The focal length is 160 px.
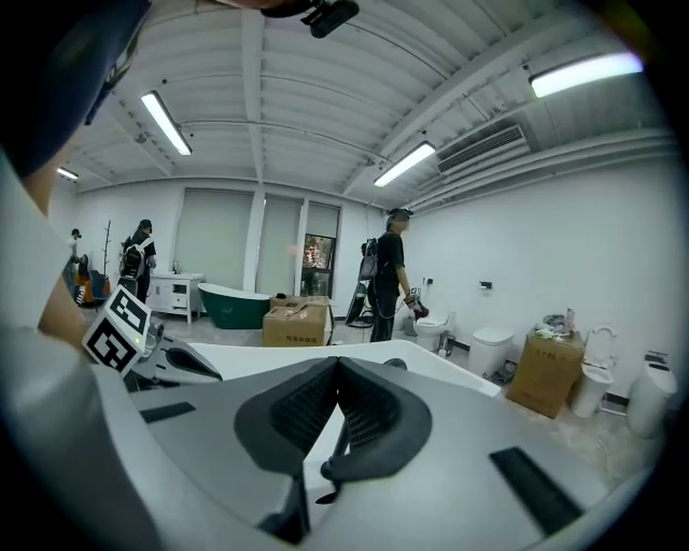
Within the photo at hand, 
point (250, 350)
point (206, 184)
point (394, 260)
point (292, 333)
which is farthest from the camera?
point (206, 184)

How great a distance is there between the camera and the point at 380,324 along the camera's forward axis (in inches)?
54.35

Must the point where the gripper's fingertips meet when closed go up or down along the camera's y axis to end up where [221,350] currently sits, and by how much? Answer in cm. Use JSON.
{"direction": "down", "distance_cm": 33.3}

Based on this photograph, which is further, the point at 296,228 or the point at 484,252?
the point at 296,228

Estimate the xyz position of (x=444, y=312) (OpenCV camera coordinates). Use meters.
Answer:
(1.548, 0.547, 2.253)

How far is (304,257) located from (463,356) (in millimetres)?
3218

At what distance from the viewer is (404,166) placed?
1.799m

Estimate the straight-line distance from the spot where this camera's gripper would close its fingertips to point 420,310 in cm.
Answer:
126.3

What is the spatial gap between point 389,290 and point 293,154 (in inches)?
94.77

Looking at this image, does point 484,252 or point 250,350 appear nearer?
point 250,350

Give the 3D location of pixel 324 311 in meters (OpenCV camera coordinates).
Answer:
(-0.210, 0.385, 1.793)

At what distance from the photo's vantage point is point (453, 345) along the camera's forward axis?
2213 mm

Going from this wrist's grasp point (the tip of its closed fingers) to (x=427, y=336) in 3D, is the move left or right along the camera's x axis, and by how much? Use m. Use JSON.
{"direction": "right", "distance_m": 1.172}

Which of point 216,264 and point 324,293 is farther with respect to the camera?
point 324,293

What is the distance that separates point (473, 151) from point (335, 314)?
3.460m

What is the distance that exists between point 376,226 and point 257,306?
9.518ft

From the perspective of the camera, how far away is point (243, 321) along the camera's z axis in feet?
7.227

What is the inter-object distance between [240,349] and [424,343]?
2.220 m

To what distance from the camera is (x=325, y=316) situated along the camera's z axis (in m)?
1.776

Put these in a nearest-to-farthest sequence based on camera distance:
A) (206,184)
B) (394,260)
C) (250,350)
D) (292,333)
(250,350)
(394,260)
(292,333)
(206,184)

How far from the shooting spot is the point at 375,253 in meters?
1.411

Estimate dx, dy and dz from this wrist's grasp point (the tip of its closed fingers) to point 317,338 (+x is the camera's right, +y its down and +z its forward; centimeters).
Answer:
(-29.0, 64.1, 166.3)

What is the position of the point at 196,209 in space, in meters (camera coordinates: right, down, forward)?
(-2.776, -1.285, 2.336)

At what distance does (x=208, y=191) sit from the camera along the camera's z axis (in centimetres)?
239.1

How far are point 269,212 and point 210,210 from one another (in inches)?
45.61

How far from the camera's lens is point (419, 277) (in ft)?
10.103

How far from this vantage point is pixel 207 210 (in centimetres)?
242.2
